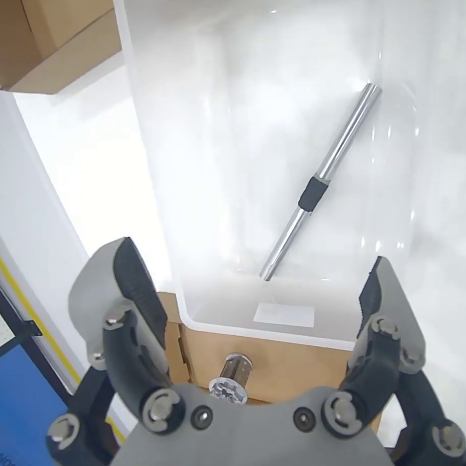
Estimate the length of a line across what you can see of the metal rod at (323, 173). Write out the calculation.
Actual size: about 22.7 cm
Opposite edges: (263, 279), (375, 84)
Size in pixels = sqrt((375 - 263)^2 + (279 - 84)^2) = 225 px
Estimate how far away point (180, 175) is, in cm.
24.4
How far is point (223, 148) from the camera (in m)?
0.261
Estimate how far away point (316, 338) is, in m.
0.222
